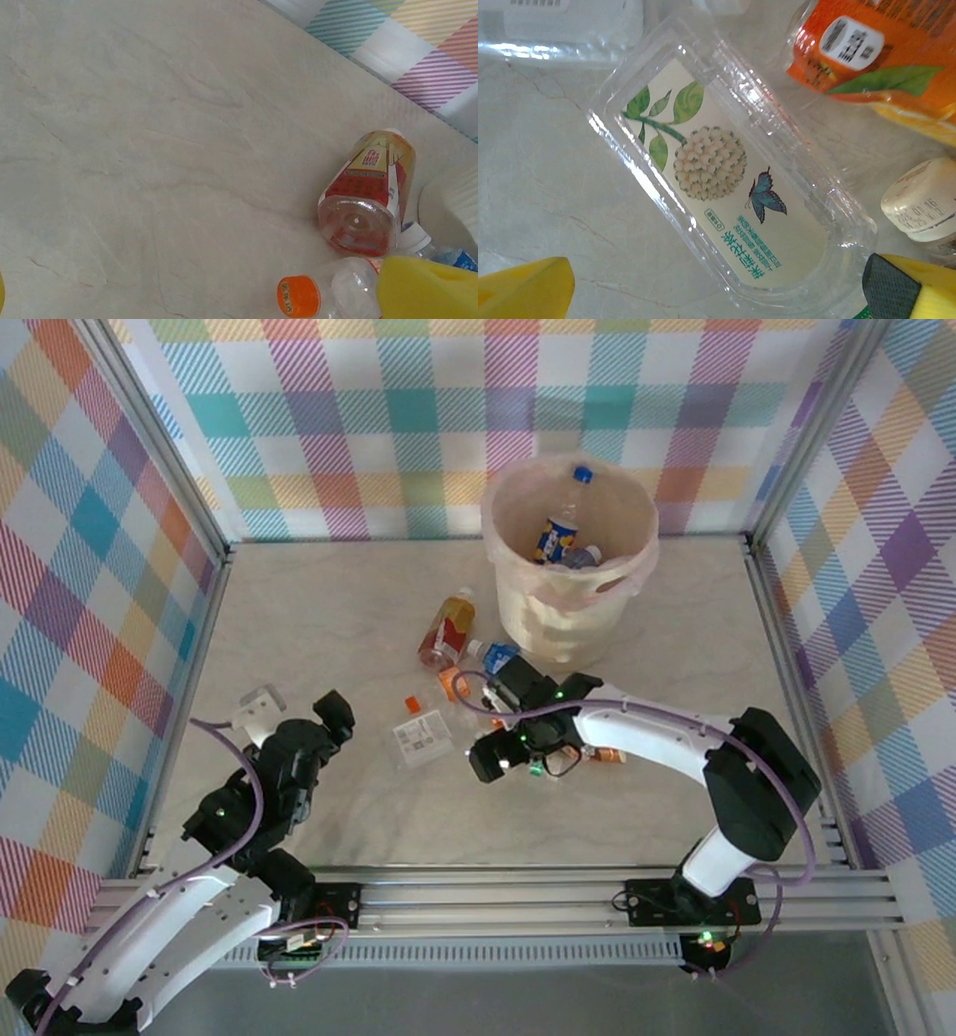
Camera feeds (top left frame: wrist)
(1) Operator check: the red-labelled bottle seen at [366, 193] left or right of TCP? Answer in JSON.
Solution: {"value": "right"}
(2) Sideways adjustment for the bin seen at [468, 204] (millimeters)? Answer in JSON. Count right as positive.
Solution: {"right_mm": 297}
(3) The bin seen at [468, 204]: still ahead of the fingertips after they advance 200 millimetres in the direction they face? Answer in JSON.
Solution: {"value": true}
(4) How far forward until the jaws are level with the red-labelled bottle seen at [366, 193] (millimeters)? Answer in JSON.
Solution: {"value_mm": 206}
